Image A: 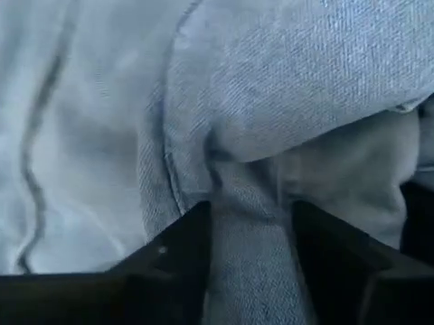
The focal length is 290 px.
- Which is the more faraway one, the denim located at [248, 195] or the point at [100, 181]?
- the point at [100, 181]
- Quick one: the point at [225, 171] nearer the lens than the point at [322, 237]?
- no
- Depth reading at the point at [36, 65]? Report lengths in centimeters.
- 16.0 centimetres
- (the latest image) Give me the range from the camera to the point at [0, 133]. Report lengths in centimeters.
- 17.3 centimetres
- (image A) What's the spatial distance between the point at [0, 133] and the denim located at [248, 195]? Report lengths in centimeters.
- 15.4 centimetres
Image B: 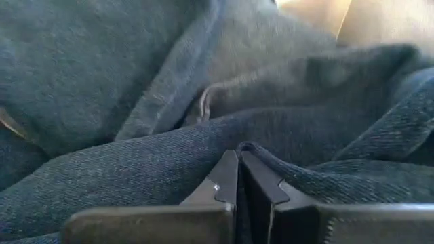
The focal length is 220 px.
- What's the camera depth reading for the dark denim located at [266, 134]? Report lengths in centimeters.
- 12.8 centimetres
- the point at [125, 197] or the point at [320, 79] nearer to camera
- the point at [125, 197]
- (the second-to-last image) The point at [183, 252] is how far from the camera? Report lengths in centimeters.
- 6.8 centimetres
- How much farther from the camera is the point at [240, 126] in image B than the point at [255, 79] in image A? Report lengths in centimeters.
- 4.2 centimetres
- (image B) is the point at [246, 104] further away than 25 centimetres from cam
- no
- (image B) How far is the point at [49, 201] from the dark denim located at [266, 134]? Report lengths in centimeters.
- 11.3 centimetres
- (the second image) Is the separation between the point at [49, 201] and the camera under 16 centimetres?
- yes
